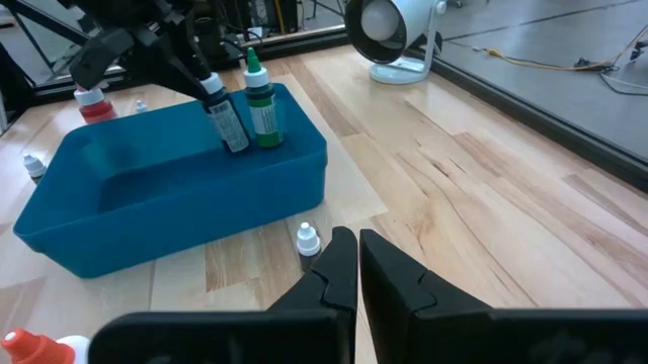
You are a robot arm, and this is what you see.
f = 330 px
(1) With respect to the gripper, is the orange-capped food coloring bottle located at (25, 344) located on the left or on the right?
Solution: left
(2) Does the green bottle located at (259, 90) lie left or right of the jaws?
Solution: left
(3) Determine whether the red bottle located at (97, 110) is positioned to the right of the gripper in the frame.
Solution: no
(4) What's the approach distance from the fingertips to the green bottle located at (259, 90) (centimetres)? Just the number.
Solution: 29.4
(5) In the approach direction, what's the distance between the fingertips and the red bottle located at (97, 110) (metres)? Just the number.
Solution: 0.302
